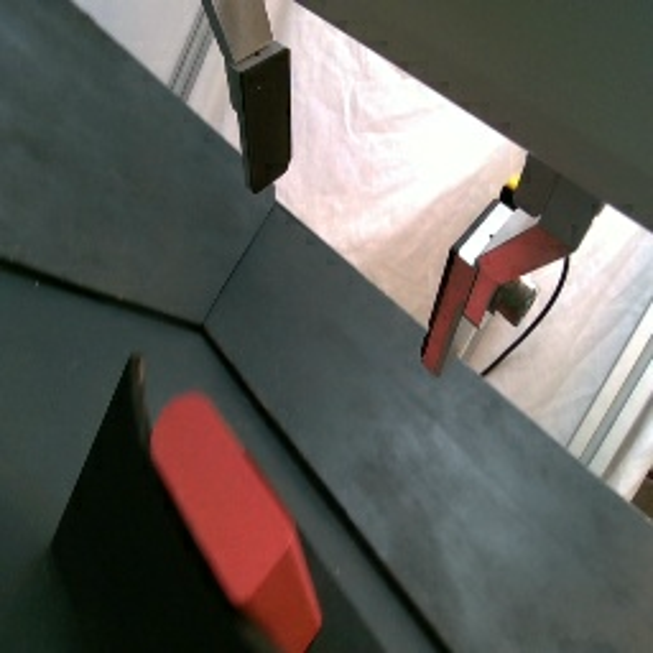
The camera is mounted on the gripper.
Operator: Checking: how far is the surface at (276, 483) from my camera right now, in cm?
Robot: 33.1 centimeters or so.
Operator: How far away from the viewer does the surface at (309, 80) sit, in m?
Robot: Roughly 0.710 meters from the viewpoint.
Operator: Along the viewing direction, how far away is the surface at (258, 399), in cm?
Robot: I'd say 41.0 centimeters.
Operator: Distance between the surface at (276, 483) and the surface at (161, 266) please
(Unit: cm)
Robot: Roughly 21.8 centimeters.
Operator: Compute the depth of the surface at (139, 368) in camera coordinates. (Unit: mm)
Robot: The surface at (139, 368) sits about 164 millimeters away.
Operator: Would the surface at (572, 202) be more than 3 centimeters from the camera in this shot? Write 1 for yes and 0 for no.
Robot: 1
